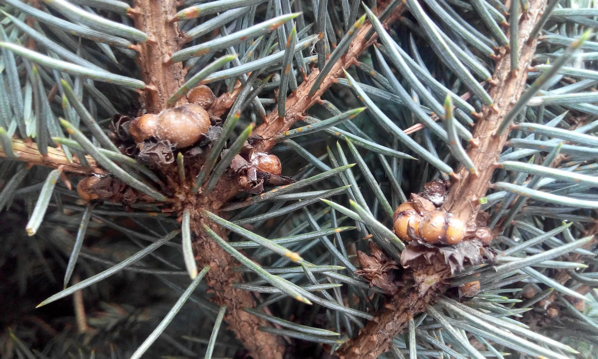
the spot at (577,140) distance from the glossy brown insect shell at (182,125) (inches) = 2
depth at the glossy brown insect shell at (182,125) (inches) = 2
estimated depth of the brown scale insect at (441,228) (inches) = 2
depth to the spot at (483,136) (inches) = 2
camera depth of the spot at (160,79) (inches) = 2
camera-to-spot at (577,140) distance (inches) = 2
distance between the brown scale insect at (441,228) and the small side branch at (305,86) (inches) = 1
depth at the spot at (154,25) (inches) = 2
